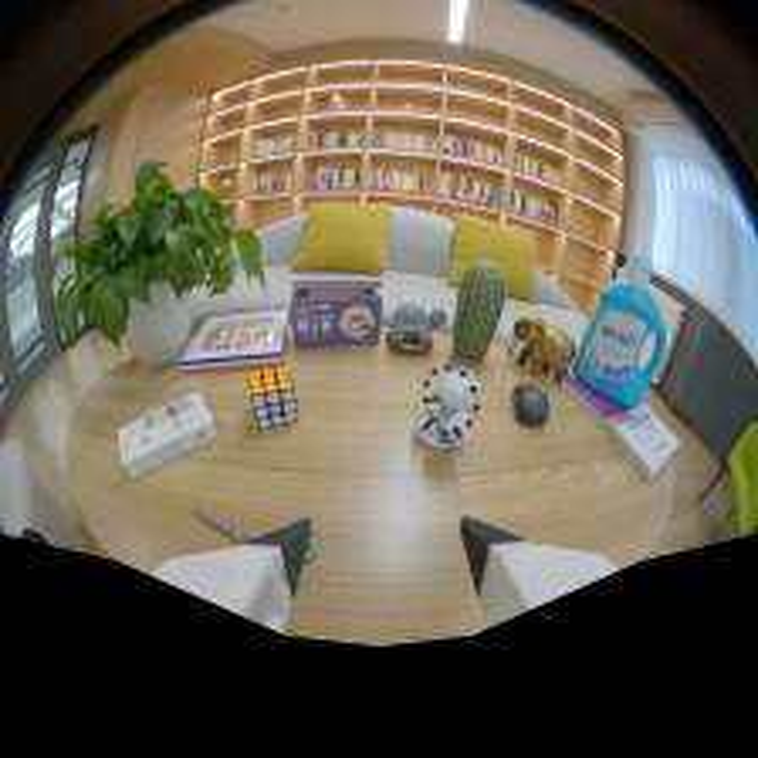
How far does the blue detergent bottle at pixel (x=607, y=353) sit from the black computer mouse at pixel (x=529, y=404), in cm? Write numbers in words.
twenty-one centimetres

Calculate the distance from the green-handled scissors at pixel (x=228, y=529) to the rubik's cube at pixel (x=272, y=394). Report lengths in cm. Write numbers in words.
seventeen centimetres

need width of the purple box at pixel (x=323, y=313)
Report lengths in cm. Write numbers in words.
sixteen centimetres

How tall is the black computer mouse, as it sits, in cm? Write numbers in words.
three centimetres

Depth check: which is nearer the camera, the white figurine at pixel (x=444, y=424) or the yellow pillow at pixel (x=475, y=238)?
the white figurine

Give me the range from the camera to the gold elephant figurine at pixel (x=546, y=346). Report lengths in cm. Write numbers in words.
forty-seven centimetres

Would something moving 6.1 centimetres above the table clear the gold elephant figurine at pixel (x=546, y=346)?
no

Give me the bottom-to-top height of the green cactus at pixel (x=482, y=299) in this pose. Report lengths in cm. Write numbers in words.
seventeen centimetres

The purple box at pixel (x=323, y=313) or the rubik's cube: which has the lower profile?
the rubik's cube

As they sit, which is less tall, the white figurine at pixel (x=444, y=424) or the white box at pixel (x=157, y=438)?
the white box

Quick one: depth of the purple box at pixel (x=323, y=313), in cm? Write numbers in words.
fifty-one centimetres

